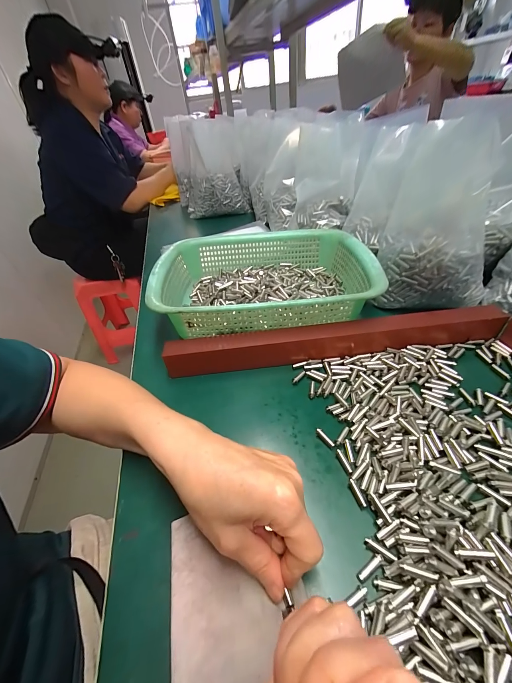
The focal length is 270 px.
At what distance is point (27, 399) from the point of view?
0.24 meters

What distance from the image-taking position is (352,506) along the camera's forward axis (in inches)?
8.33

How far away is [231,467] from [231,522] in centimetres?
3.0

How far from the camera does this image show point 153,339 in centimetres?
39.0

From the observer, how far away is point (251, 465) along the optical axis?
0.572ft

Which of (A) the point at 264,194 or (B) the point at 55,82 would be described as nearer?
(A) the point at 264,194

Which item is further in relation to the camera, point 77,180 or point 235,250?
point 77,180

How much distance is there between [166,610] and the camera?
17.5cm

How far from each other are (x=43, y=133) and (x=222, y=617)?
48.35 inches

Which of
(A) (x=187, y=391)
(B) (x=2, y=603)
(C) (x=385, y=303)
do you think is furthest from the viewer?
(C) (x=385, y=303)

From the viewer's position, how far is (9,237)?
122.3 cm

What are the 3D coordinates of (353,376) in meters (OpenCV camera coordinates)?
(0.109, 0.039, 0.303)

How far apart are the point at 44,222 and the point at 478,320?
1385mm

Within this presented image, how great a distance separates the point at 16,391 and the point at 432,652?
1.073 ft

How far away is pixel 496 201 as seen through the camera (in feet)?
1.28

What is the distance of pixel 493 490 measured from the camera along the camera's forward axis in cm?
20.8

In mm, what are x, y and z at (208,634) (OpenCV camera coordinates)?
(-29, 176, 164)

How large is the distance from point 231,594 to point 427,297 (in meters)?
0.38

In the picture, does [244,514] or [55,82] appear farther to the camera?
[55,82]

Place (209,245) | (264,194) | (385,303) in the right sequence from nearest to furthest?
(385,303) → (209,245) → (264,194)

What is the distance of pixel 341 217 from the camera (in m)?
0.51

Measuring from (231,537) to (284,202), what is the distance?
61.7cm

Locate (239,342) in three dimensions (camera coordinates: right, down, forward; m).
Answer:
(-0.020, 0.002, 0.314)
